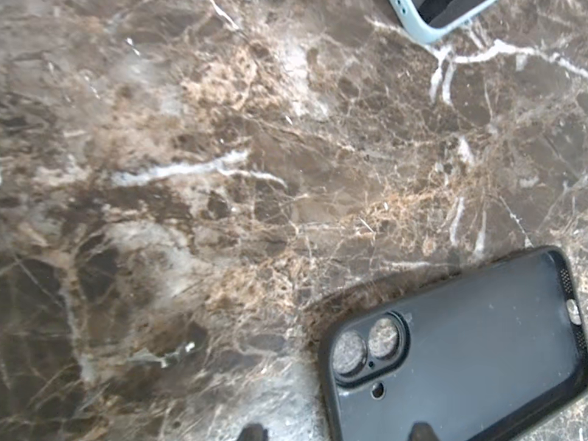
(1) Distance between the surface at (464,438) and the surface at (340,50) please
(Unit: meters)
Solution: It comes to 0.173 m.
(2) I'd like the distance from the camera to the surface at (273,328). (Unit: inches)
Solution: Close to 6.2 in.
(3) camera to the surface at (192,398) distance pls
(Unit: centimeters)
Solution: I'd estimate 14.4 cm.
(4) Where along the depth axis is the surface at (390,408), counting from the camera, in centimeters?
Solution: I'd say 16.8 cm.
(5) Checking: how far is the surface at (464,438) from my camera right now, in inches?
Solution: Somewhere near 7.0 in.
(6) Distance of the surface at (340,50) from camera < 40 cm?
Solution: yep
